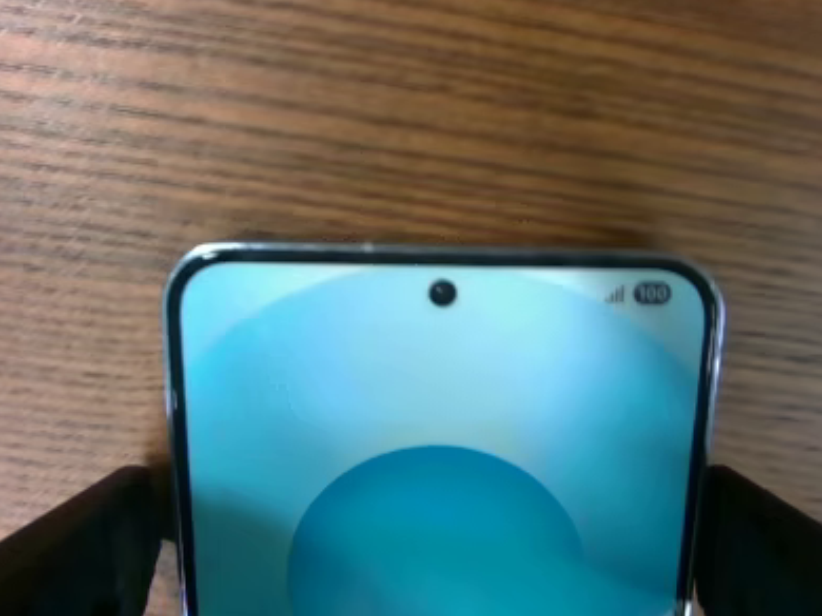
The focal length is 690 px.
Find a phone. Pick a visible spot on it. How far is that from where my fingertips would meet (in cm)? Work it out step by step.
Where the fingertips would meet: pixel (422, 503), depth ≈ 9.5 cm
Phone: pixel (439, 403), depth ≈ 8.5 cm
Forward = object depth − fingertip depth = 8.5 − 9.5 = -1.0 cm
Right of the fingertips ≈ 0.2 cm
Down from the fingertips ≈ -1.6 cm
Distance = √(forward² + right² + down²) = √((-1.0)² + 0.2² + (-1.6)²) = 1.9 cm
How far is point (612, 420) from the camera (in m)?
0.086
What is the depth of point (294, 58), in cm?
8.7
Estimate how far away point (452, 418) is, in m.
0.086
